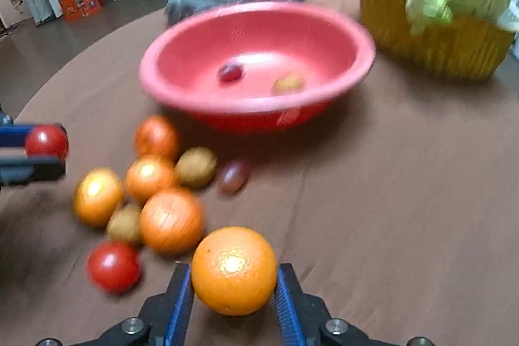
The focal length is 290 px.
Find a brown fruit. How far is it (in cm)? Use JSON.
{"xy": [196, 167], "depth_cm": 19.4}
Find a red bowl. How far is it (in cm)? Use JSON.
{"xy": [275, 40], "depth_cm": 28.3}
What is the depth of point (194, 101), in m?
0.18
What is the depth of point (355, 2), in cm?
38.5
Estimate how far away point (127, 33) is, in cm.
42.0
